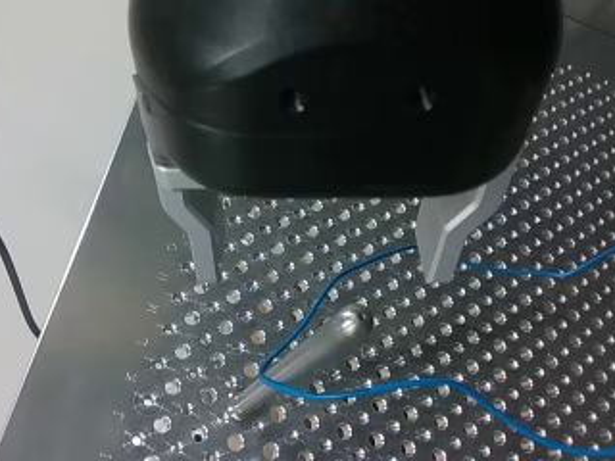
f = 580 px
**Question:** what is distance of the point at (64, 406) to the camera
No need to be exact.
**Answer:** 28 centimeters

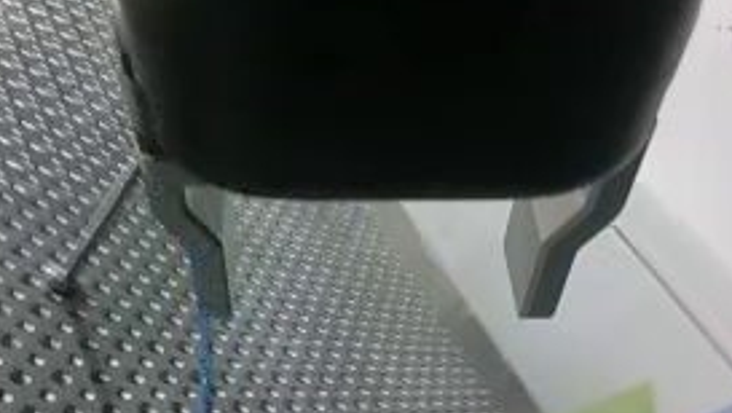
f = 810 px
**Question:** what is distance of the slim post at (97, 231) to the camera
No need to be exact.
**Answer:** 41 centimeters

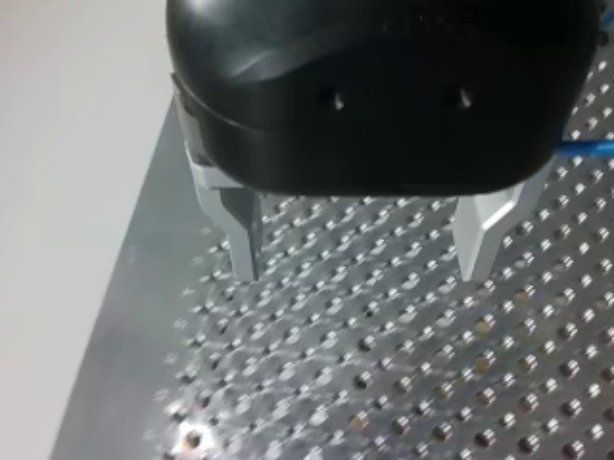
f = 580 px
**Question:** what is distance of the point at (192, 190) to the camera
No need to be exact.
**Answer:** 36 centimeters

